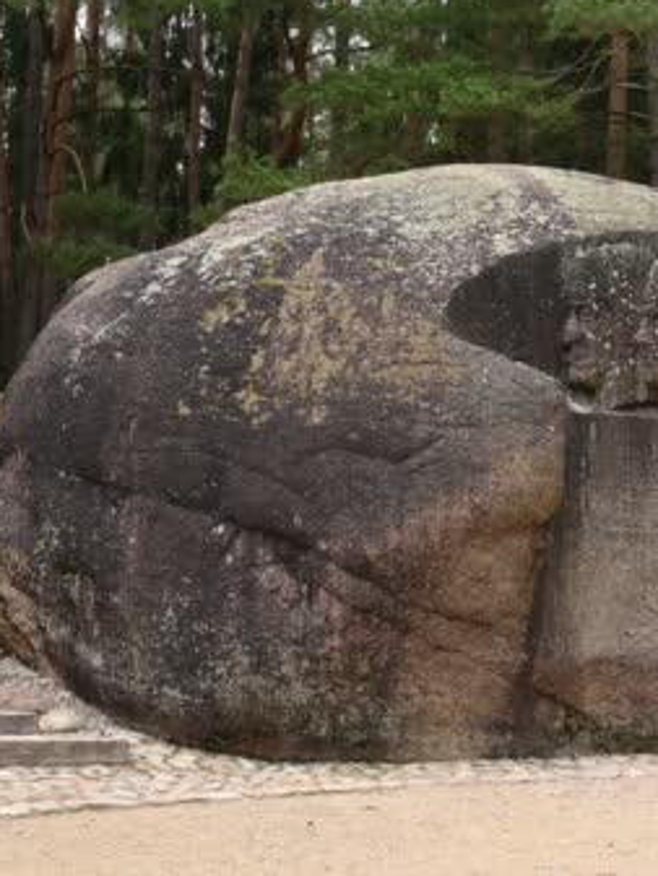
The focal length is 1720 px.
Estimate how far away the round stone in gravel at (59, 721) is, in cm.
851.6
